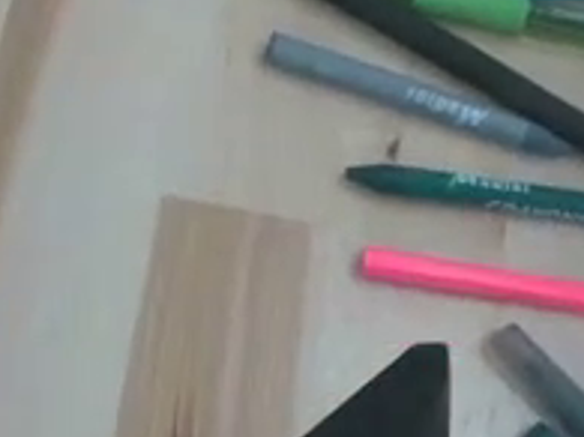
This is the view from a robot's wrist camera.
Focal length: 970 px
what is distance of the surface at (55, 435) to the camera
(Unit: centimetres)
Roughly 22.2 centimeters.
If I'm looking through this camera, how far away is the surface at (232, 55) (centimetres)?
Roughly 26.2 centimeters.
What's the range from the camera to the surface at (543, 127) (centimetres)?
Roughly 26.9 centimeters.
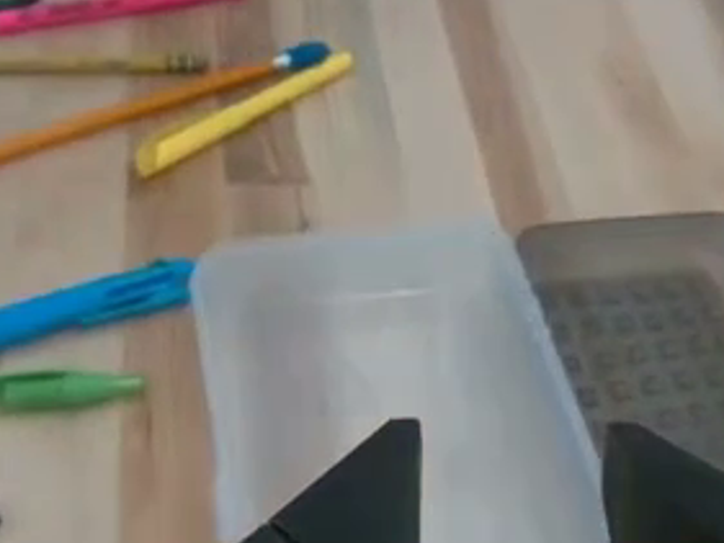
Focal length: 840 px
what is distance of the surface at (596, 39) to the camera
(Unit: centimetres)
Roughly 52.2 centimeters.
If I'm looking through this camera, how far away is the surface at (457, 227) (centimetres)?
Roughly 35.4 centimeters.
What's the range from the camera to the surface at (431, 114) (centimetres)?
Roughly 45.4 centimeters.
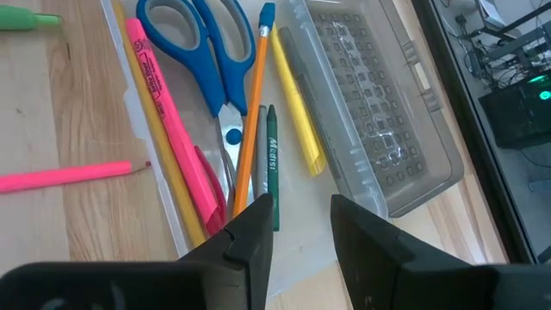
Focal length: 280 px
what is distance of the surface at (324, 201) to the camera
(Unit: centimetres)
Roughly 20.9 centimeters.
If I'm looking through this camera, how far away is the surface at (28, 129) (centimetres)?
Roughly 14.1 centimeters.
What's the range from the camera to the surface at (79, 47) (centimetres)?
Roughly 16.3 centimeters.
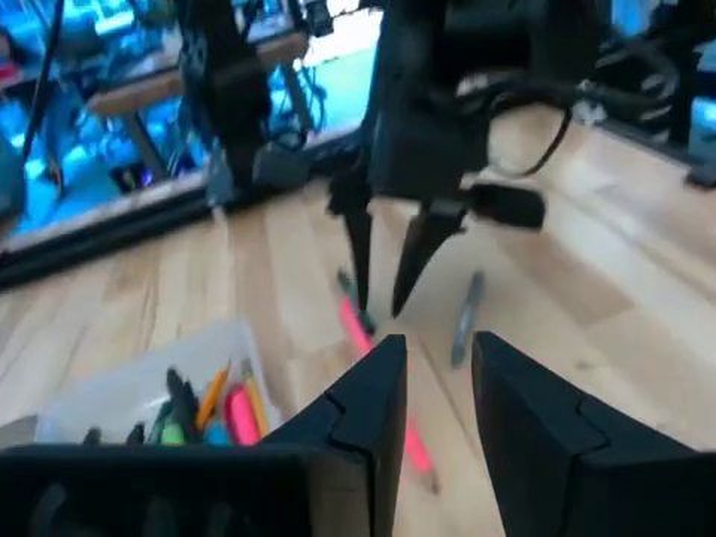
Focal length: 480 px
what is distance of the surface at (6, 82) to the camera
(Unit: centimetres)
Roughly 351.4 centimeters.
If I'm looking through this camera, how far away is the surface at (73, 105) (centimetres)?
Roughly 368.4 centimeters.
What's the range from the camera to the surface at (436, 512) (centimetres)?
Roughly 22.3 centimeters.
